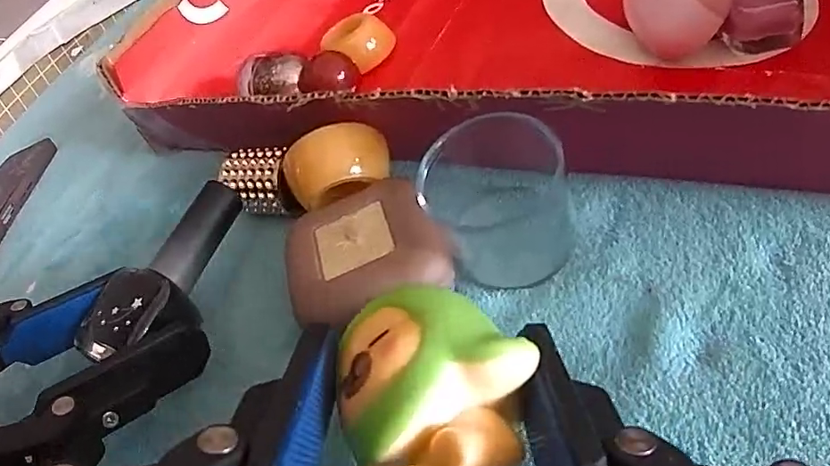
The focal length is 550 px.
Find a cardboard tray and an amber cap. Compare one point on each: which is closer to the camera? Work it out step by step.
Cardboard tray: at (601, 134), depth: about 14.5 cm
Amber cap: at (334, 166), depth: about 17.2 cm
Comparison: 14.5 < 17.2
Closer to the camera: cardboard tray
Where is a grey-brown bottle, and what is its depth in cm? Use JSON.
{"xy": [365, 259], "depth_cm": 15.2}
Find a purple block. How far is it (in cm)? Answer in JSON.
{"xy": [761, 8], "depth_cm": 16.7}
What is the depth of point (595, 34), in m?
0.22
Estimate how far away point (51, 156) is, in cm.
34.2
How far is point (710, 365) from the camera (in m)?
0.12
